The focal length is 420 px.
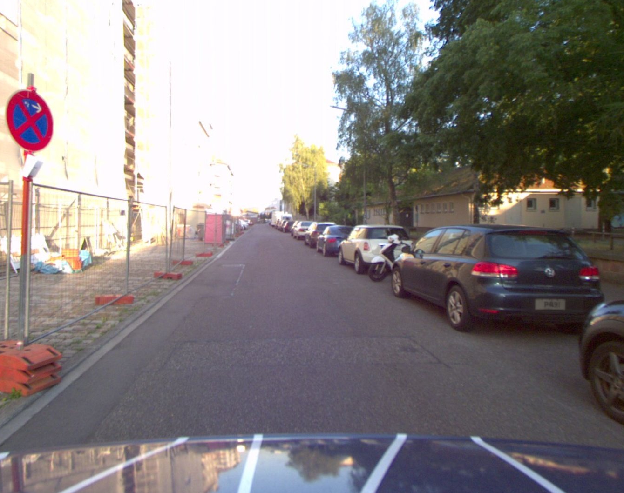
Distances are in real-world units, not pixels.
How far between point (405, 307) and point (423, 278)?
1.35 metres

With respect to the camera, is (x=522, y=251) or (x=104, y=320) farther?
(x=522, y=251)

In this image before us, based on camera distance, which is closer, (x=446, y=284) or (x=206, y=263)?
(x=446, y=284)

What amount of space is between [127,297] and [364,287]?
5.58 m

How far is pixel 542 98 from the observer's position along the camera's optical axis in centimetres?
1011

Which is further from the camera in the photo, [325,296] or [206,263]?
[206,263]

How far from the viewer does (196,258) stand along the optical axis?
1795 centimetres

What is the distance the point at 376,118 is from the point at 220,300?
2065 centimetres

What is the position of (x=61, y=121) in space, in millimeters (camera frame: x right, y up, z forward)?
(-10995, 5429, 17033)

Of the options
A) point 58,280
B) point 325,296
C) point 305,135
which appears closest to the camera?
point 325,296

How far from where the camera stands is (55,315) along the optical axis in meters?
7.06

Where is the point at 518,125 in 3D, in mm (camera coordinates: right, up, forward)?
(5334, 3184, 11768)

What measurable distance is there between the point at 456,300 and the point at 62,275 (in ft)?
33.5

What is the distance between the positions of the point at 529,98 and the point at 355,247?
5.62 m

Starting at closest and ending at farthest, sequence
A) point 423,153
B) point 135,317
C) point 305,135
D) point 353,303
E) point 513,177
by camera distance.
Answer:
point 135,317 → point 353,303 → point 513,177 → point 423,153 → point 305,135

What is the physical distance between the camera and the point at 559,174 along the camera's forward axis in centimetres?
1267

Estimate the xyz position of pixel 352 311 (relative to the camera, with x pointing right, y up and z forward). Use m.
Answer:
(0.68, -1.17, 7.96)

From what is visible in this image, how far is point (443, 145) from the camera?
46.4 feet

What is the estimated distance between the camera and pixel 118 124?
20.4 metres

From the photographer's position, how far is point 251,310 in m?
7.91

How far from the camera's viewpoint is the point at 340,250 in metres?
14.9

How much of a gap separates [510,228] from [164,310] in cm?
2908

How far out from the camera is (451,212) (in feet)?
115
